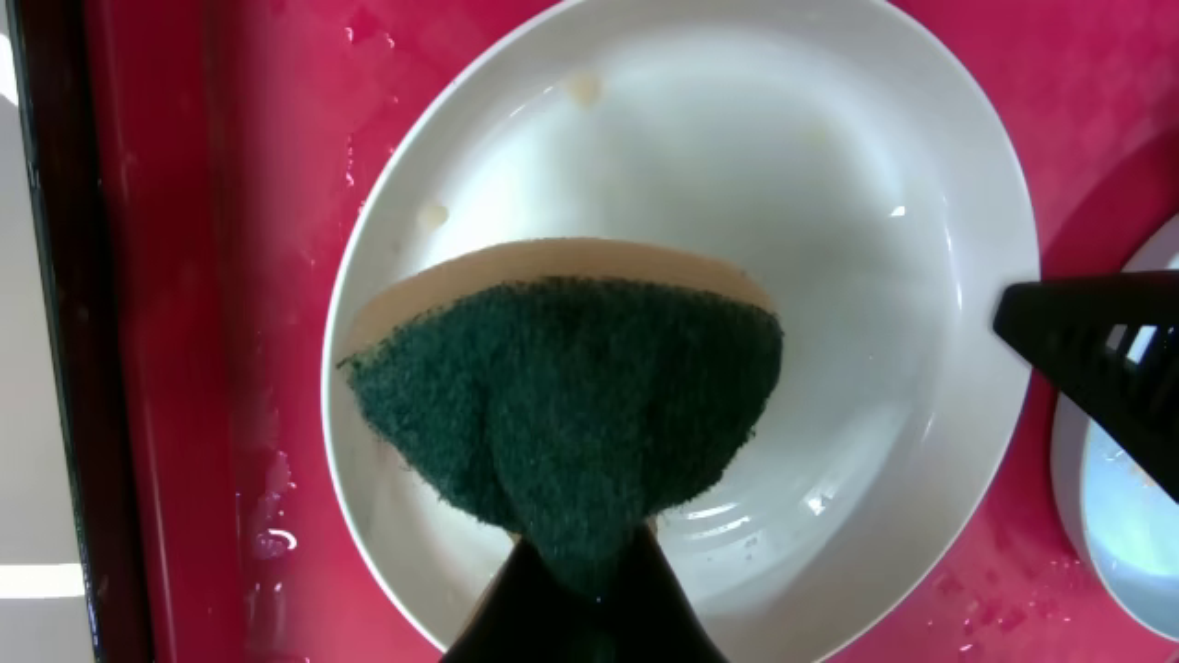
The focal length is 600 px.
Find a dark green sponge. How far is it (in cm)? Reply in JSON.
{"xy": [566, 395], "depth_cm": 7.0}
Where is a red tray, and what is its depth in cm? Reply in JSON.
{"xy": [264, 94], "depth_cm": 12.3}
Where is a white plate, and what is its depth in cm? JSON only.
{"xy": [767, 135], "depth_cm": 15.0}
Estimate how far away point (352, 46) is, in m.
0.12
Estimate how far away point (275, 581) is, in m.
0.15
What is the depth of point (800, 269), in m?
0.16
